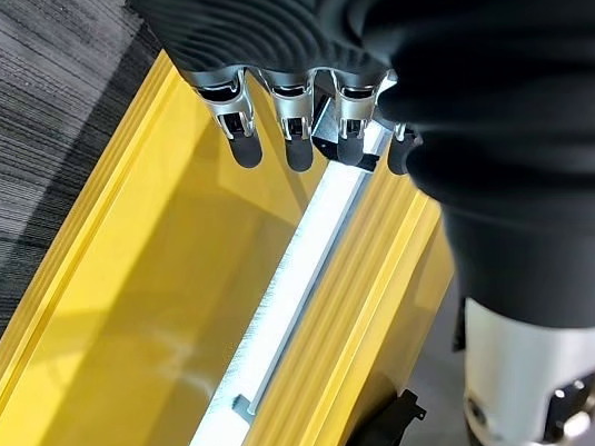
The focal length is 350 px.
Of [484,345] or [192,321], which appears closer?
[484,345]

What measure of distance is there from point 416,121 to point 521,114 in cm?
1.9

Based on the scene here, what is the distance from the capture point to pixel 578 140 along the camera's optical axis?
1.78 inches

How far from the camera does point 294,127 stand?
18.0 cm

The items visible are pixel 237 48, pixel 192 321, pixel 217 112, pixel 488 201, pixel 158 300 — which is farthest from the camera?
pixel 192 321

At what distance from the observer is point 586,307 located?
5.3cm

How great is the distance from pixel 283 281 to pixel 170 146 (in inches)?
18.12

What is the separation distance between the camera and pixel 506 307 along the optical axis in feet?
0.19

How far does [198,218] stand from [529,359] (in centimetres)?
57.7

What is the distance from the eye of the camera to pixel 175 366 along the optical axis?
0.64 m

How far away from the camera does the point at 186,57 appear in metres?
0.10

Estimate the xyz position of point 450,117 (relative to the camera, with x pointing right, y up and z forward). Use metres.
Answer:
(0.025, 0.017, 0.055)

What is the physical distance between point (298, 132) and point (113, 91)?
2.040ft

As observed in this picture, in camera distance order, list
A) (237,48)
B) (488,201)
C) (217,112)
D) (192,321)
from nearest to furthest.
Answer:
(488,201) < (237,48) < (217,112) < (192,321)

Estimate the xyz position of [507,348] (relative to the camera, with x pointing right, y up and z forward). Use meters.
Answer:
(0.039, -0.023, 0.062)

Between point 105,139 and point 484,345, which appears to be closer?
point 484,345

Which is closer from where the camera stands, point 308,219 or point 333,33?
point 333,33

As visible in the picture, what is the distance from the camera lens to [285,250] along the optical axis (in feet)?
2.77

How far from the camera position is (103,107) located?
665mm

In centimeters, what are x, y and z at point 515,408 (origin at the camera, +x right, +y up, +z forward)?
(4.3, -3.7, 6.5)

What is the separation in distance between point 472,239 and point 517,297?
0.01 m

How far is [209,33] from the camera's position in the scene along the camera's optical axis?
0.09 metres

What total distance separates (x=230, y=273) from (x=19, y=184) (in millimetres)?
368
